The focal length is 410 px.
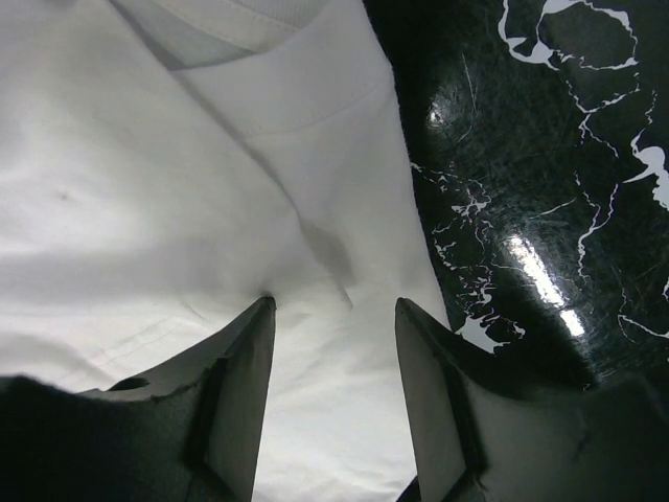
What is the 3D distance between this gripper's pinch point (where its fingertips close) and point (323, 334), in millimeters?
37

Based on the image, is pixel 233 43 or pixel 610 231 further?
pixel 610 231

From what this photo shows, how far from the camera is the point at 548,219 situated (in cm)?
14.7

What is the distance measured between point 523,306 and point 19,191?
0.196 m

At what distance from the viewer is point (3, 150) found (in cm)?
12.8

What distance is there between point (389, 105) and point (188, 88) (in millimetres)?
60

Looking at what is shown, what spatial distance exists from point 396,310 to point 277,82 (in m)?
0.090

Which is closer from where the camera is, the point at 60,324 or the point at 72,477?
the point at 72,477

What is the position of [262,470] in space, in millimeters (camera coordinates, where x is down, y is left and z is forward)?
(135, 48, 256)

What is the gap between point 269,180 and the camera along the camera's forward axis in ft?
0.455

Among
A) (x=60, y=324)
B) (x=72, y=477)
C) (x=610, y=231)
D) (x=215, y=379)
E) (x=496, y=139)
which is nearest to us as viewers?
(x=72, y=477)

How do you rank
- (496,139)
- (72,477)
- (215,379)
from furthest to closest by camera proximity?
(496,139) → (215,379) → (72,477)

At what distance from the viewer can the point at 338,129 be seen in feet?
0.418

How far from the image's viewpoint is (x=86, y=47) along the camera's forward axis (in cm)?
11.4

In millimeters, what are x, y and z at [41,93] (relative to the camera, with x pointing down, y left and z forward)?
(-48, 88, 120)

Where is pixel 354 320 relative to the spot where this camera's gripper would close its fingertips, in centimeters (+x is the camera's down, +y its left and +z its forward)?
(0.9, -0.9, 2.8)

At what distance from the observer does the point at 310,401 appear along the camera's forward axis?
21.2cm

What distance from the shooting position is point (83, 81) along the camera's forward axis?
0.389 ft

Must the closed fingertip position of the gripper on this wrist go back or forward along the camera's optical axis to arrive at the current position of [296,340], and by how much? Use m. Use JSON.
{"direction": "forward", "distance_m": 0.035}

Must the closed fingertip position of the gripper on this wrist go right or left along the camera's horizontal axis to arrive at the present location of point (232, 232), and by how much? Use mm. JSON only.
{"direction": "left", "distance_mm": 37}

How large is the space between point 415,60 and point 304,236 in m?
0.070

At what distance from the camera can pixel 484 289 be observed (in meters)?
0.168

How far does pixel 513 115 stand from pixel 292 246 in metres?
0.086

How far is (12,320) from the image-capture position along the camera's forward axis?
17.2 centimetres

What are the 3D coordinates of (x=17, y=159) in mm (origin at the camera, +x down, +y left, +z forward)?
(-31, 103, 130)

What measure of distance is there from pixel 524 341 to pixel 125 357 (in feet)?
0.612

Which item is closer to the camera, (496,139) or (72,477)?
(72,477)
